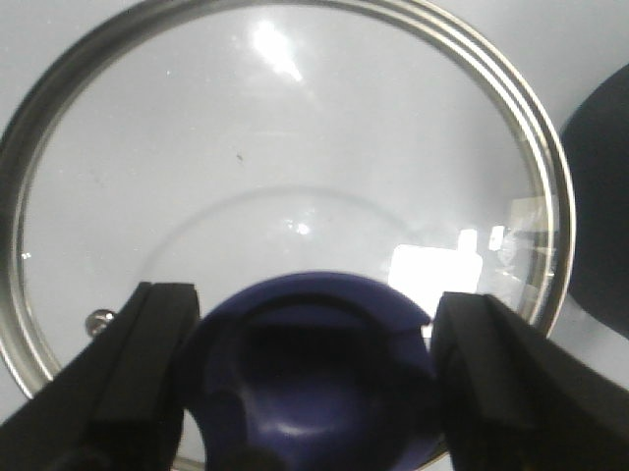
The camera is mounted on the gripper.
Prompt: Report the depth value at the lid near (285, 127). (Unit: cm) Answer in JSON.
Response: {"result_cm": 24.6}

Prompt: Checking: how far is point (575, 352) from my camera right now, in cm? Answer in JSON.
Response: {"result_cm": 28.8}

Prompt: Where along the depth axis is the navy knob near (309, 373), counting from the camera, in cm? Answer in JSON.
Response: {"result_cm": 9.6}

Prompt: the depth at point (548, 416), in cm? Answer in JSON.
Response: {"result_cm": 7.6}

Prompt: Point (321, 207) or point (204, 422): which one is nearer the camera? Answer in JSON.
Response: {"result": "point (204, 422)"}

